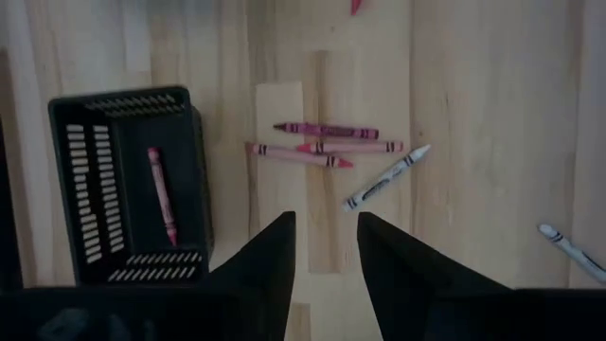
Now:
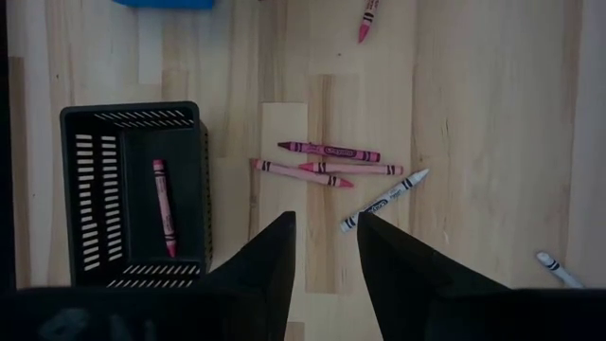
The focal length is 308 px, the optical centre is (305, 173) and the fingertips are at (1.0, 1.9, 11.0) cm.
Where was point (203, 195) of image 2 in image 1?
[200, 183]
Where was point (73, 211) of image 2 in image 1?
[70, 205]
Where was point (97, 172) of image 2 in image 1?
[91, 164]
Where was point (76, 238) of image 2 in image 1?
[75, 231]
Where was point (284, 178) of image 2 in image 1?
[281, 161]
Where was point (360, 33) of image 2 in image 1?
[353, 4]
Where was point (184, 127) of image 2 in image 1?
[176, 113]
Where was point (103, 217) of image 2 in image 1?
[102, 209]
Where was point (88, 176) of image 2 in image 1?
[83, 168]
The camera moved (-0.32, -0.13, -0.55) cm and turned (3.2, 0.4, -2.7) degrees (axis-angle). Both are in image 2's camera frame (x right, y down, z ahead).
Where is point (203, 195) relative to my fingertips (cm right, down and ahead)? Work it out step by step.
Same point in image 1: (200, 183)
Lens distortion: small
With the camera's turn undone = (200, 183) rotated by (-3.2, -0.4, 2.7) degrees = (197, 195)
Shift in x = 197 - 203 = -6 px, too small to triangulate
Depth ≈ 24.3 cm
Right of the camera = (x - centre x) * depth / focal length = (203 - 305) * 24.3 / 308 = -8.0 cm
Down from the camera = (y - centre y) * depth / focal length = (195 - 173) * 24.3 / 308 = 1.7 cm
Offset = (right, down, depth) - fingertips = (-8.0, 1.7, 24.3) - (1.0, 1.9, 11.0) = (-9.0, -0.2, 13.3) cm
Would the fingertips close on that exact spot? no
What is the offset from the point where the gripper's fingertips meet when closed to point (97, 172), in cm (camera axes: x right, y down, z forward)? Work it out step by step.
Same point in image 1: (91, 164)
Lens distortion: small
With the camera's turn undone = (91, 164) rotated by (-3.2, -0.4, 2.7) degrees = (88, 171)
Shift in x = 88 - 97 = -9 px, too small to triangulate
Depth ≈ 26.5 cm
Right of the camera ≈ -18.1 cm
Down from the camera ≈ 0.0 cm
Offset = (right, down, depth) - fingertips = (-18.1, 0.0, 26.5) - (1.0, 1.9, 11.0) = (-19.1, -1.9, 15.5) cm
Would the fingertips close on that exact spot? no
